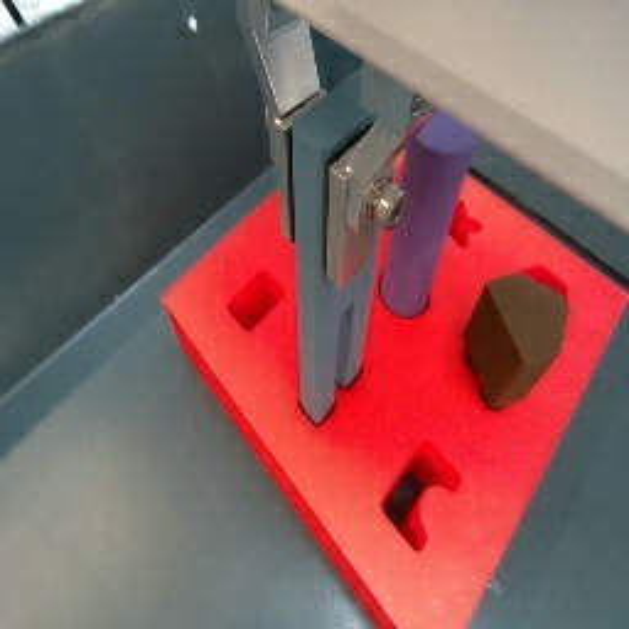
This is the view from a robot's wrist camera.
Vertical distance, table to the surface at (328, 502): 4.9 cm.
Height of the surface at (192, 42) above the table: 10.3 cm.
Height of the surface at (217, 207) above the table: 0.0 cm.
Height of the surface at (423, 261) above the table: 9.0 cm.
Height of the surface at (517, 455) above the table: 5.0 cm.
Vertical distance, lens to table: 26.2 cm.
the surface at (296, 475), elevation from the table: 4.9 cm.
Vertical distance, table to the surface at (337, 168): 18.4 cm.
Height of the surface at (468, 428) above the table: 5.0 cm.
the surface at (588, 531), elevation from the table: 0.0 cm.
